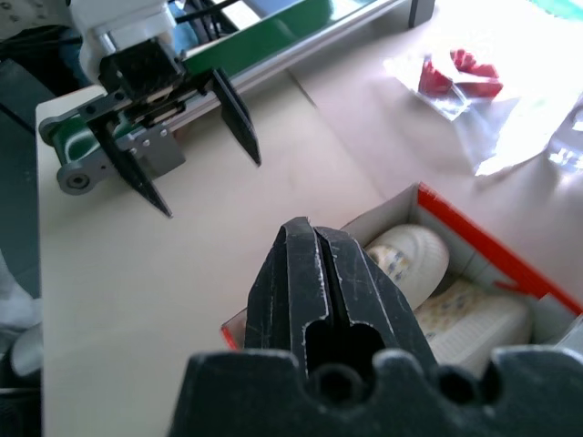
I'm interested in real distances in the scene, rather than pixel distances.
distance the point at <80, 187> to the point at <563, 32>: 26 inches
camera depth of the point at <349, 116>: 19 inches
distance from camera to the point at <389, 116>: 18 inches
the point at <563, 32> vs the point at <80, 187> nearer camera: the point at <80, 187>
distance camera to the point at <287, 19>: 19 inches
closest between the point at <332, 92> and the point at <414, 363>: the point at <414, 363>
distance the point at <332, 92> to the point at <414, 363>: 19 inches
